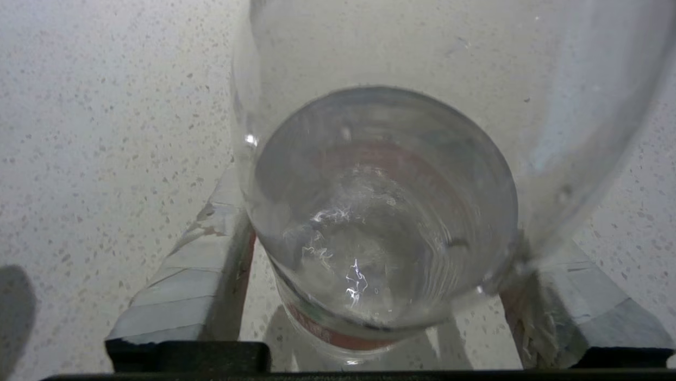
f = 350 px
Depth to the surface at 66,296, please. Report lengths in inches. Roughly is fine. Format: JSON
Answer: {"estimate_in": 6}
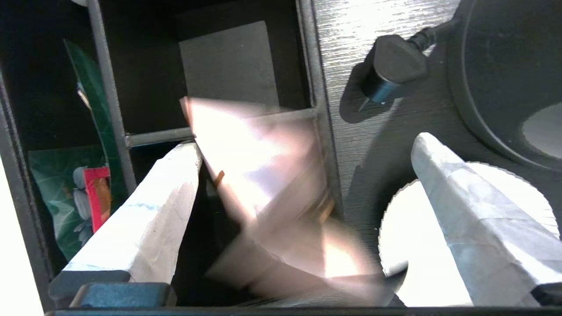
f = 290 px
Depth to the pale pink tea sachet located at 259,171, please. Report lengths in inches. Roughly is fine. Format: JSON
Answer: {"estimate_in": 5}
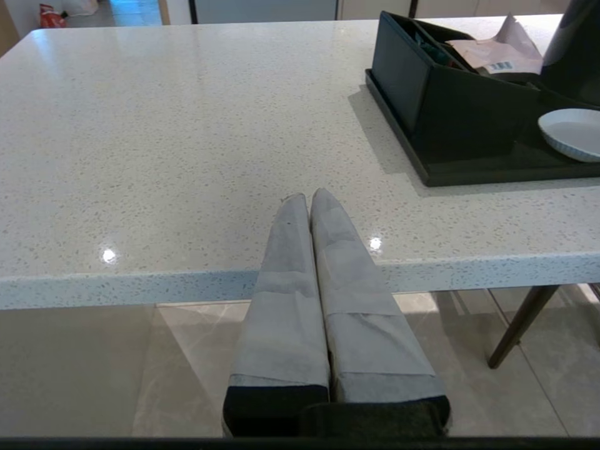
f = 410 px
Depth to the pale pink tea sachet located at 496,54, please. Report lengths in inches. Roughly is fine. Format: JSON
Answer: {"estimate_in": 17}
